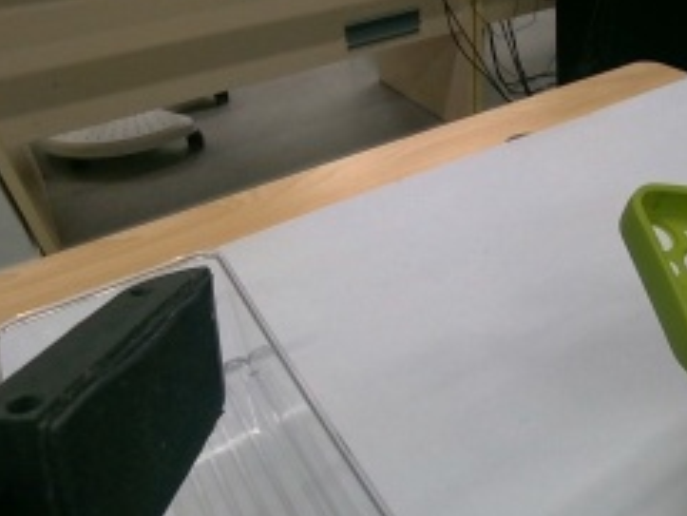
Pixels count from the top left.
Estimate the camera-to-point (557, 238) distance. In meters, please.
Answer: 0.401
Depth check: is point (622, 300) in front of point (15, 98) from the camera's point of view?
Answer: Yes
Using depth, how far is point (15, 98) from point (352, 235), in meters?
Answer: 1.152
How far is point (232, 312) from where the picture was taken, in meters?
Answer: 0.388
